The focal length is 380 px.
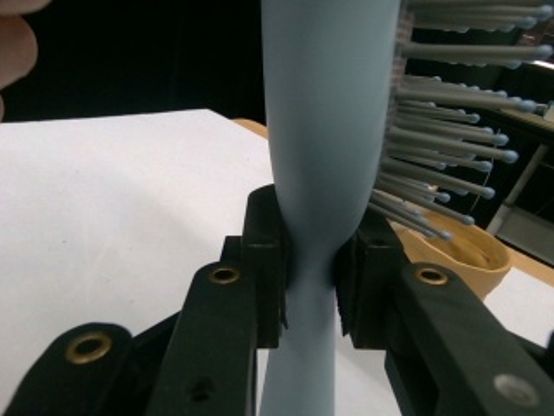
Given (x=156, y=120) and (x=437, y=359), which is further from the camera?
(x=156, y=120)

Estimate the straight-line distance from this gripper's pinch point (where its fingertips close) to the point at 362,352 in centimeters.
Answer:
15.2

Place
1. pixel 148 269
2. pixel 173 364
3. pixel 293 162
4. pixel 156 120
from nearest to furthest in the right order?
pixel 173 364 < pixel 293 162 < pixel 148 269 < pixel 156 120

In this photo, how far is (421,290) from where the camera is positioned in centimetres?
6.7

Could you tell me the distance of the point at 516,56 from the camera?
0.07 m

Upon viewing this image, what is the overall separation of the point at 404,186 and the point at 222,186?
0.30m

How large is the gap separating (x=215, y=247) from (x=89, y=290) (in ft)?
0.31

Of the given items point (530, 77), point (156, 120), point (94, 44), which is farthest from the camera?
point (530, 77)

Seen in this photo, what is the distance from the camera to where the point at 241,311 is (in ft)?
0.20

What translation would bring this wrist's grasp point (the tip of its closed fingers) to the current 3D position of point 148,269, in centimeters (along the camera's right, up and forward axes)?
(-9.5, -3.5, 13.9)

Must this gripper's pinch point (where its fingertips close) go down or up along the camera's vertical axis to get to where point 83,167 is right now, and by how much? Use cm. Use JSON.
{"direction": "up", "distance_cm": 4.4}

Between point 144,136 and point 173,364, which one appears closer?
point 173,364

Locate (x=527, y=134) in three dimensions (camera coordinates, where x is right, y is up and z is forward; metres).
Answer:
(0.657, 0.193, 0.985)

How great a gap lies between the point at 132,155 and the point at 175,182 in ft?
0.22

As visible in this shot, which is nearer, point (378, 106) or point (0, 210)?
point (378, 106)

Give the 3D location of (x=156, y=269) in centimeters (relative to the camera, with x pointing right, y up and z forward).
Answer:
(-8.1, -4.1, 25.3)

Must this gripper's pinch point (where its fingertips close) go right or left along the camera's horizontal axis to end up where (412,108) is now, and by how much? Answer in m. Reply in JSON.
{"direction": "right", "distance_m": 0.024}

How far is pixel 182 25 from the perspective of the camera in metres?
1.26

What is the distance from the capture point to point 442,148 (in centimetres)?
8.7

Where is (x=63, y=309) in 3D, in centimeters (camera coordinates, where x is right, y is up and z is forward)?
(-11.8, -5.6, 20.7)

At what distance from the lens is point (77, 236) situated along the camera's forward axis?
0.26m

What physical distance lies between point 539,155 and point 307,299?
63.54 inches

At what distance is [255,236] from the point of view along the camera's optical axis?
7.6 centimetres

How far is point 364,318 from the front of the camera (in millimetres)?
78

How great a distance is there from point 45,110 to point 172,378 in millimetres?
1296

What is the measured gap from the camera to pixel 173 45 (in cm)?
127.7

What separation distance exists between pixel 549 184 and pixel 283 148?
1.69m
